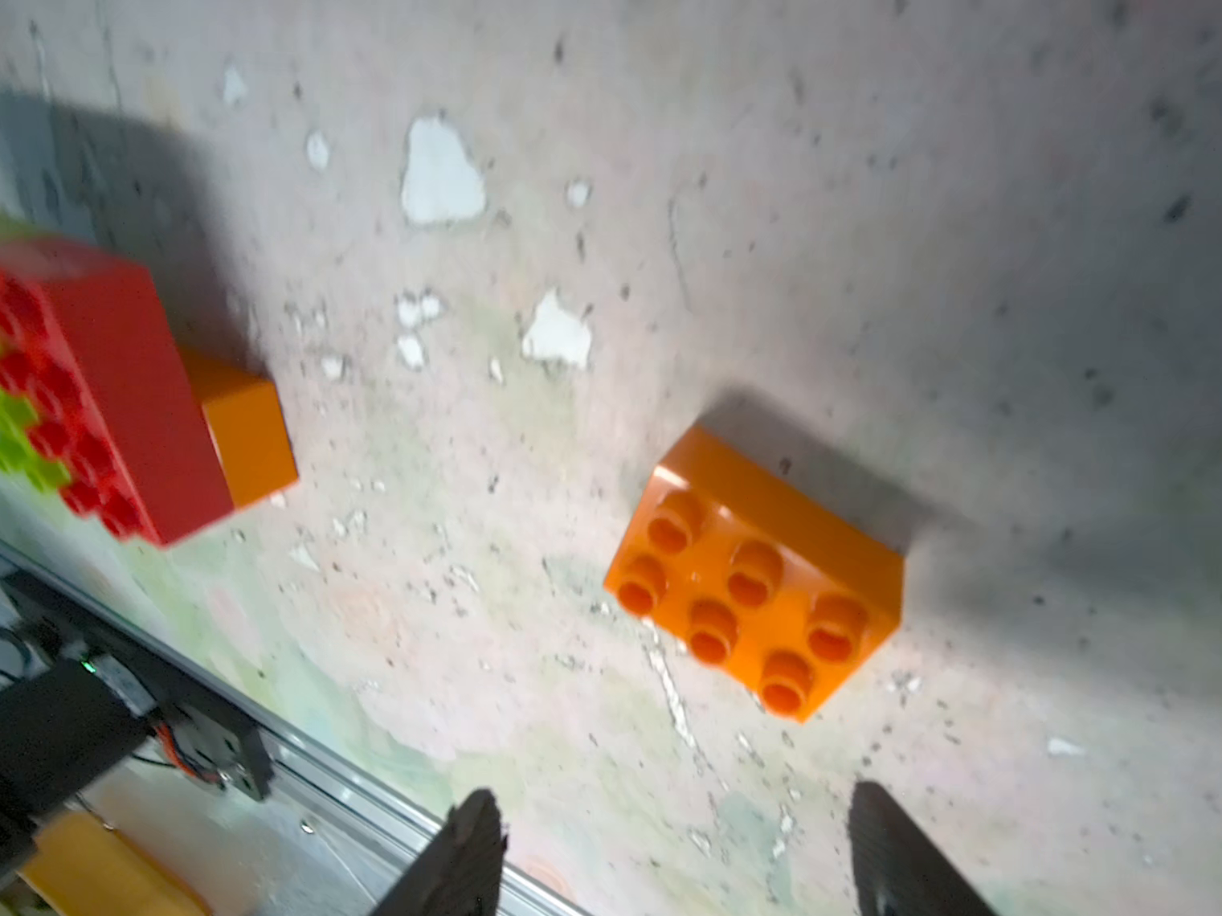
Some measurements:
object width the orange brick at (742, 567) - 4.5 cm
the orange brick at (742, 567) depth (from camera) - 9.0 cm
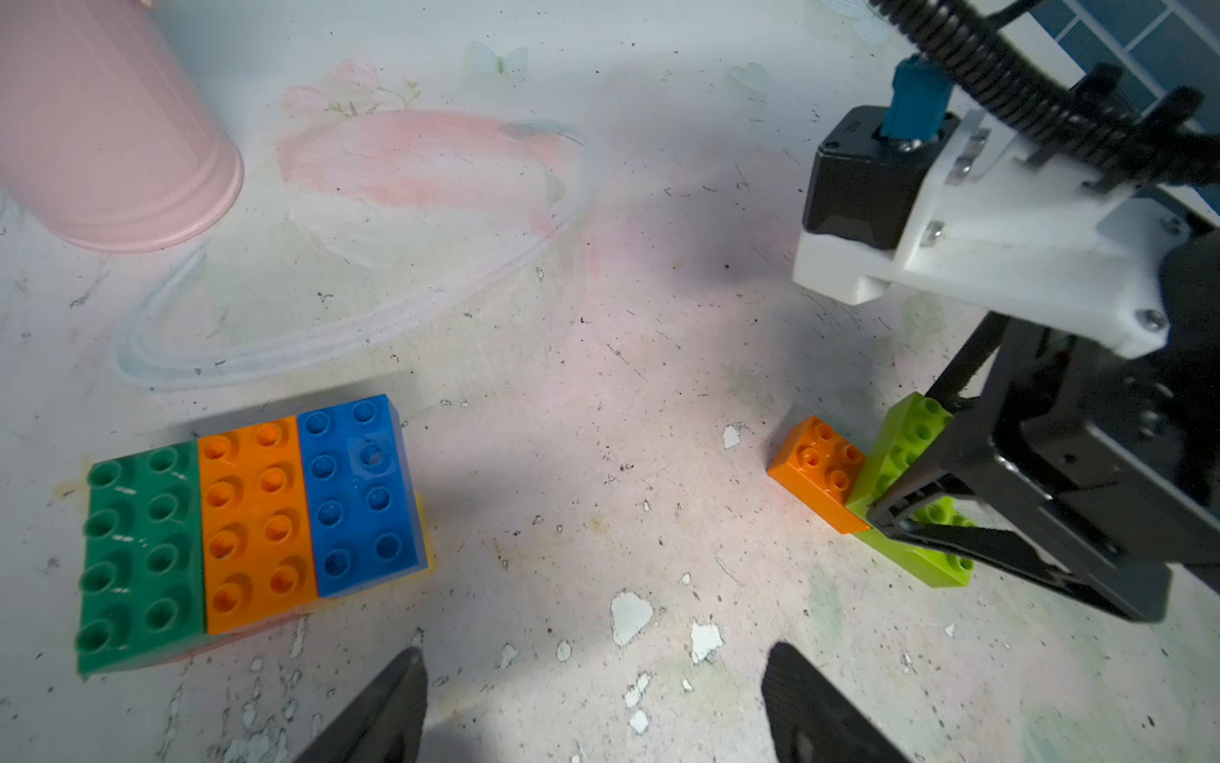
the orange brick at (260, 581) depth (from camera) - 14.1 cm
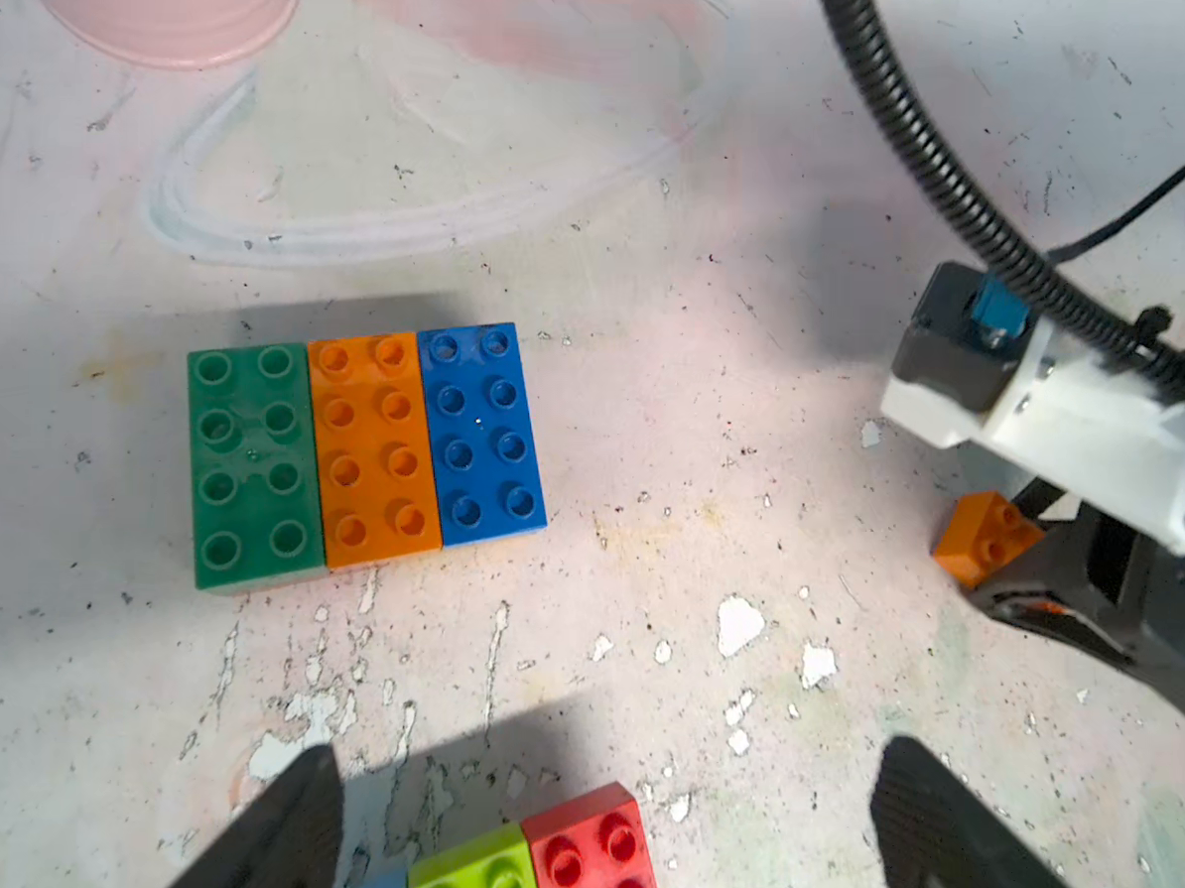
the orange brick at (363, 372) depth (from camera) - 20.5 cm
